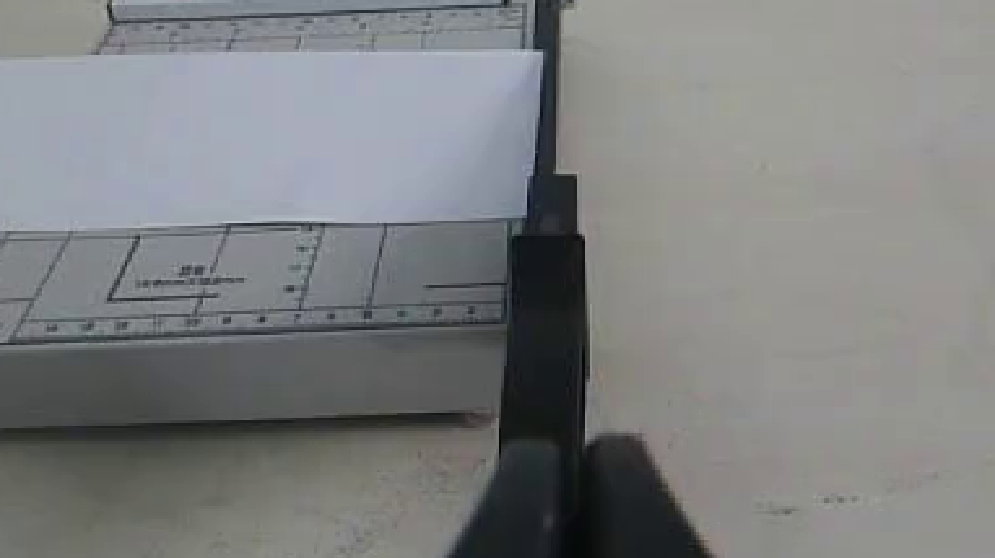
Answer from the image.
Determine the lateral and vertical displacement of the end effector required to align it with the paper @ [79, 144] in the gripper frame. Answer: 6.9 inches left, 2.9 inches down
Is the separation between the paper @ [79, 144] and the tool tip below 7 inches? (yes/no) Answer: no
